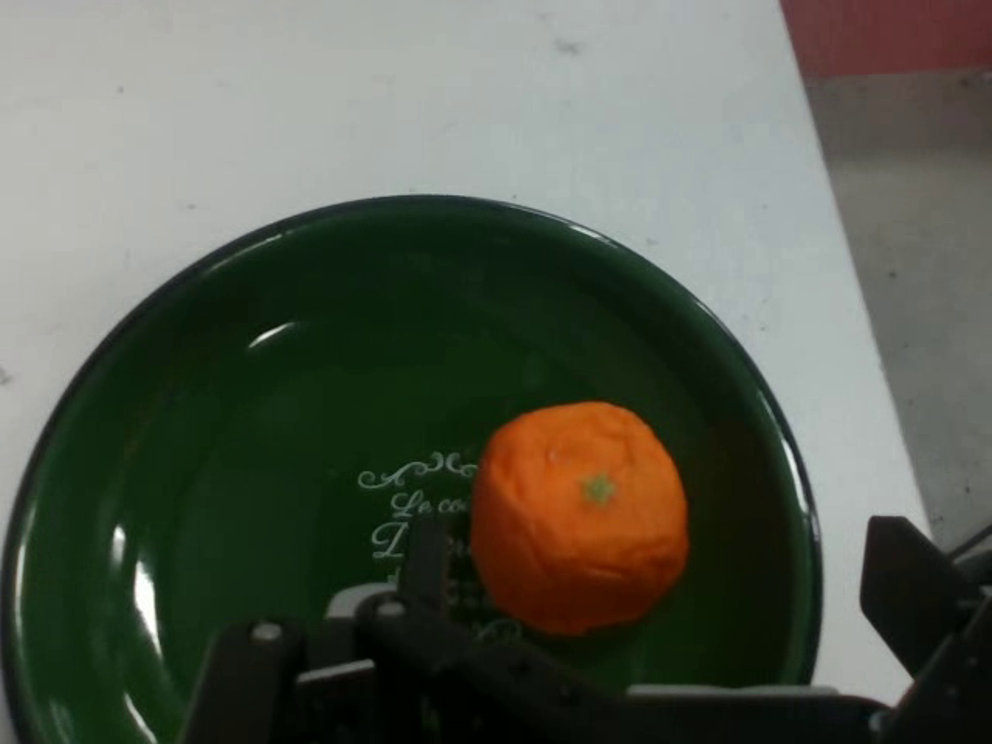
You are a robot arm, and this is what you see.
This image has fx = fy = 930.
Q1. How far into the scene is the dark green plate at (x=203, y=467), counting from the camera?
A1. 289 mm

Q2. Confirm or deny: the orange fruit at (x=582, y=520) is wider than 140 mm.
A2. No

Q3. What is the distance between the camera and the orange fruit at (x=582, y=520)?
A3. 239 mm

